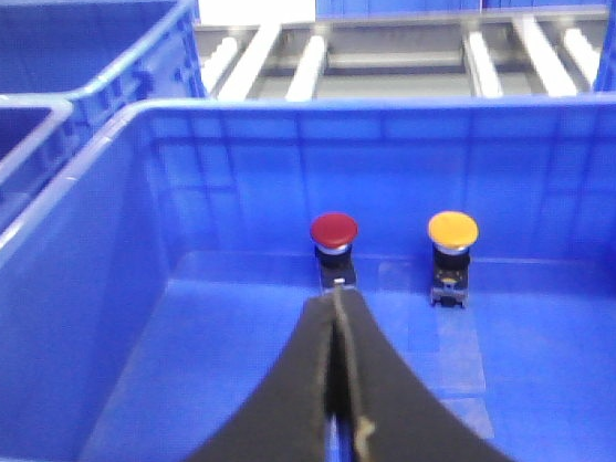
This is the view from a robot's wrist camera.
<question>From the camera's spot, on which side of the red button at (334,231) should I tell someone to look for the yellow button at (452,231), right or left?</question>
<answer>right</answer>
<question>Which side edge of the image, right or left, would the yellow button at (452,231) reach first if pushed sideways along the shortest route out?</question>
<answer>right</answer>
